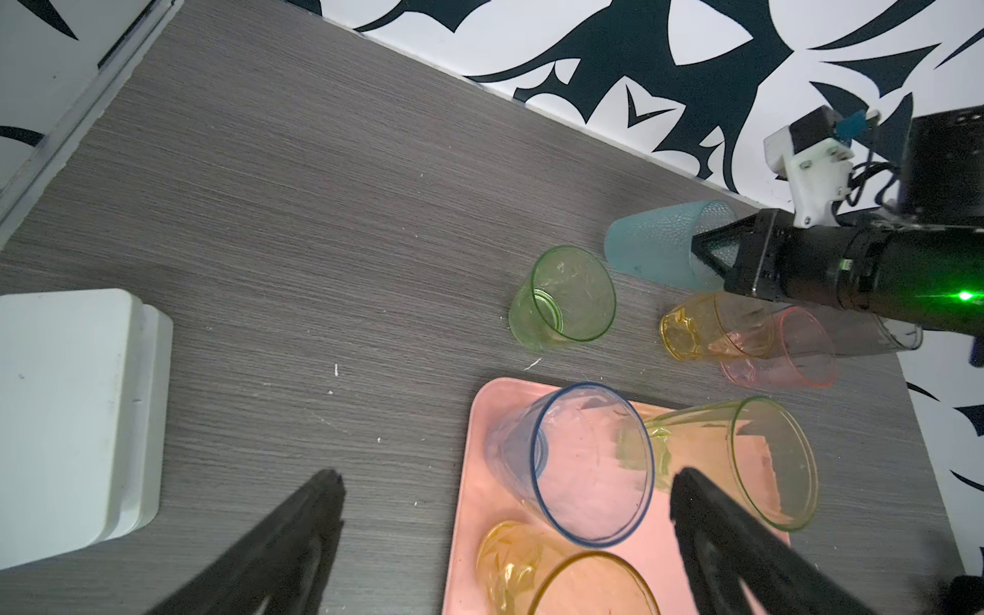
**Question:** to point at the pink tray at (487, 505) how must the gripper move in left right and up down
(Unit: cm) No need to be exact.
**Answer:** left by 1 centimetre; down by 20 centimetres

**Question:** Distance the end effector must still advance to draw even with the pink tray at (487, 505)? (Unit: cm) No need to be exact.
**Answer:** 13 centimetres

